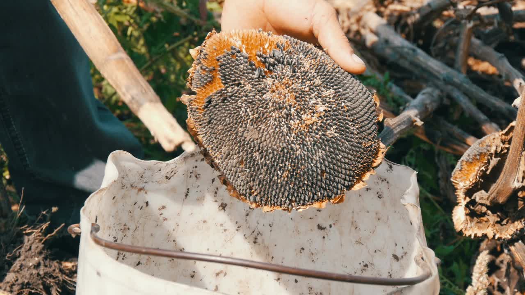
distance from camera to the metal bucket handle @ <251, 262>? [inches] 19.3 inches
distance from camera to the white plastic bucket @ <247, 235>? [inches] 29.1 inches
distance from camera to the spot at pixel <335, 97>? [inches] 22.0 inches
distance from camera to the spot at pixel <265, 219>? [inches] 29.1 inches
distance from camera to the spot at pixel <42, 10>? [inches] 28.0 inches
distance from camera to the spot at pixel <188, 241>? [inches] 28.5 inches
